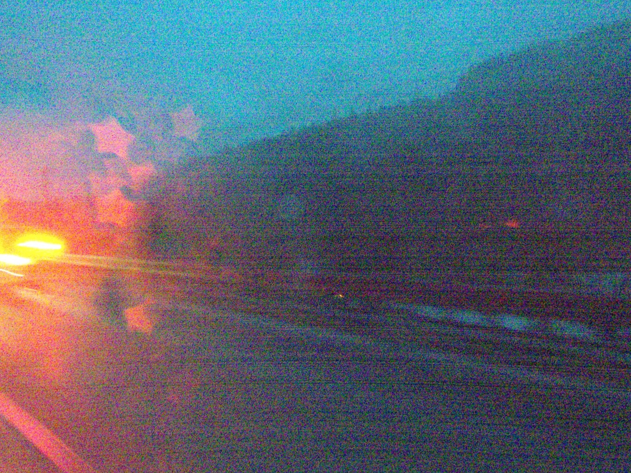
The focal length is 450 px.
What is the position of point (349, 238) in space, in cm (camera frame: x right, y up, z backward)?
(198, -14, -2625)

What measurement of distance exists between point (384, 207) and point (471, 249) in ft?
107

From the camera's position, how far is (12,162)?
3585 mm

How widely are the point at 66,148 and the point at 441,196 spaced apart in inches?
2502

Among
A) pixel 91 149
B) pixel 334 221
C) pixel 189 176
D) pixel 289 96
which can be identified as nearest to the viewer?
pixel 289 96

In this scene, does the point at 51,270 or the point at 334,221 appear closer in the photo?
the point at 51,270

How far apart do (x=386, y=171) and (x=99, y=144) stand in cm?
5381

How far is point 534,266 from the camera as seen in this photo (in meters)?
19.9

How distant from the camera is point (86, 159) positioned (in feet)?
11.2

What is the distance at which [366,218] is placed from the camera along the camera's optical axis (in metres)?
26.9

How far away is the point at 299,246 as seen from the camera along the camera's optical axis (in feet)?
105

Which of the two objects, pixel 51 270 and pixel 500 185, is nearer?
pixel 51 270

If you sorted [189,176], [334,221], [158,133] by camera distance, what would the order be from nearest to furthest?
[189,176] → [158,133] → [334,221]

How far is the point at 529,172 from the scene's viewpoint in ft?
175

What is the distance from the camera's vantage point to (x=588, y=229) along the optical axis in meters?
18.8

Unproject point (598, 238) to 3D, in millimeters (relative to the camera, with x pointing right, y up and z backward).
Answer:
(12039, -57, -19071)

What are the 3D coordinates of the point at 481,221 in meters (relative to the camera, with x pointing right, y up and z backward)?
(7.90, 0.68, -21.29)

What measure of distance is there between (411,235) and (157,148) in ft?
71.4

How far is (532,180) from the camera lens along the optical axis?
50787mm

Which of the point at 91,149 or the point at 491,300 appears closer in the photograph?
the point at 91,149

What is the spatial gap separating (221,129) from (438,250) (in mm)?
21473

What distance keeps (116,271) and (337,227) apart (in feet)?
56.2

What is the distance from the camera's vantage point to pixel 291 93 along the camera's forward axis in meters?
2.14
